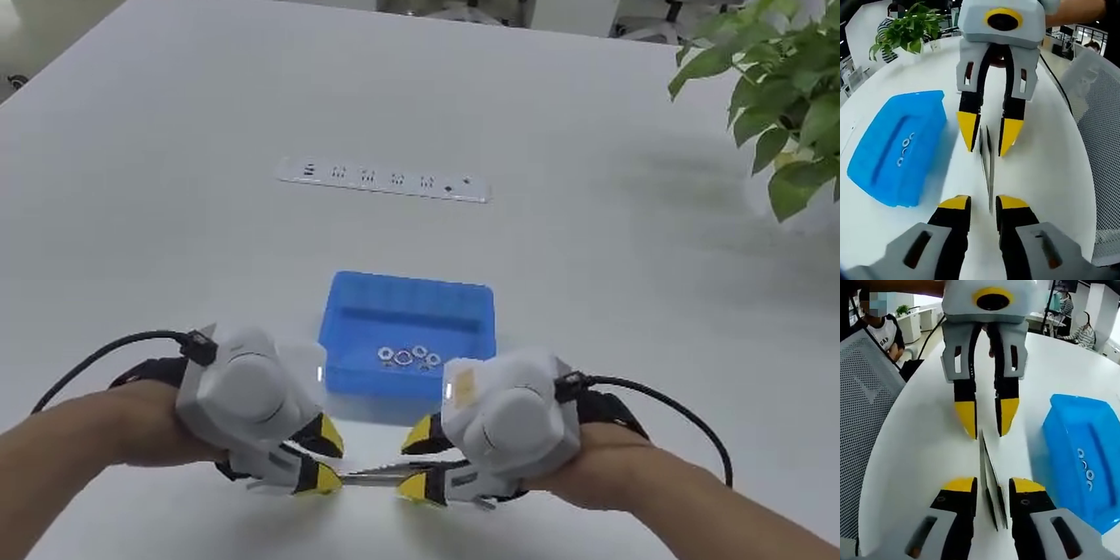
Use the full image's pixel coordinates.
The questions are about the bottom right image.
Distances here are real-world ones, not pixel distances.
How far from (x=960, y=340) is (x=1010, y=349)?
51 mm

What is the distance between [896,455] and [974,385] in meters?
0.132

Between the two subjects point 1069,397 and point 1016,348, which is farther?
point 1069,397

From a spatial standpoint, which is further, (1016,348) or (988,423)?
(988,423)

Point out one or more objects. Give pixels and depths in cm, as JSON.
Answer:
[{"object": "tweezers", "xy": [997, 486], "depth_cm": 13.0}]

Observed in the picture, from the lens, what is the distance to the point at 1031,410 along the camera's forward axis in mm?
201

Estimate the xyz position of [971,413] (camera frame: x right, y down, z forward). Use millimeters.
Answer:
(-9, -7, 140)

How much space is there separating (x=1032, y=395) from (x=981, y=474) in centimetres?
16.4

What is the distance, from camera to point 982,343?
0.386 m

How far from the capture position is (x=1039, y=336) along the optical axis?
51.5 centimetres

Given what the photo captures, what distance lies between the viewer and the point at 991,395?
221mm

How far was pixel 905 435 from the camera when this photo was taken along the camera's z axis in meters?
0.169

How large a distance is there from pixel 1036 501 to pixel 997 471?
79 mm

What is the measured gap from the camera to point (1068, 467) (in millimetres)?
106

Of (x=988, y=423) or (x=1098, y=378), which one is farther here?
(x=1098, y=378)

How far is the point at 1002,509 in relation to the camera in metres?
0.114

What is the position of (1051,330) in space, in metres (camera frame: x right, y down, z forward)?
(1.099, -1.439, 1.580)

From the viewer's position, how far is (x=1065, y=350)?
16.64 inches
